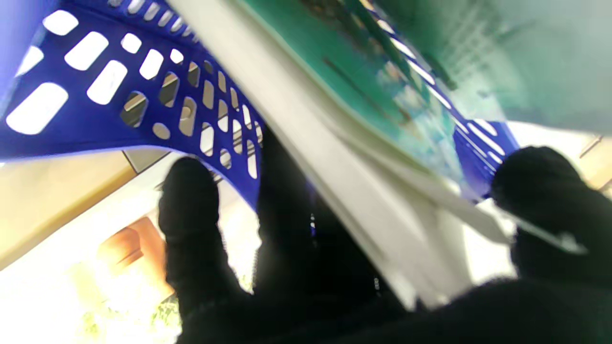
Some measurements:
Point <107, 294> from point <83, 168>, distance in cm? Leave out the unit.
18.5
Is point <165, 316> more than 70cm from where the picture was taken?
no
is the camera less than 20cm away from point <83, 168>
no
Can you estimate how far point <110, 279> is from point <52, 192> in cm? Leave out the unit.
14.7
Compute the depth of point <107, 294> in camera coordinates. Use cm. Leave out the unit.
37.5
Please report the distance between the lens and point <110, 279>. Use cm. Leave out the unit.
37.6
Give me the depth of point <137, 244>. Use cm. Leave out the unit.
38.0
